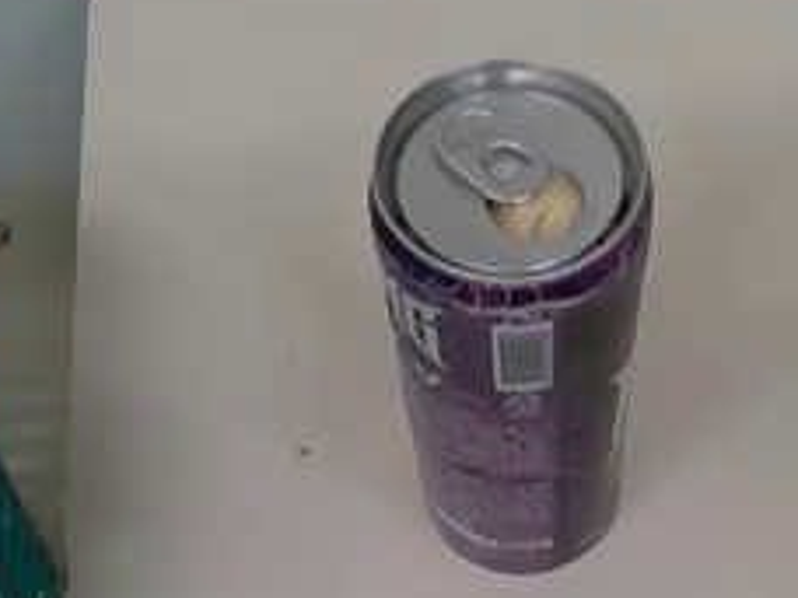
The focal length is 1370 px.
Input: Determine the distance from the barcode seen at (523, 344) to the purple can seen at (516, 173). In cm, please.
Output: 3.4 cm
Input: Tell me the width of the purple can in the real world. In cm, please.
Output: 5.1 cm
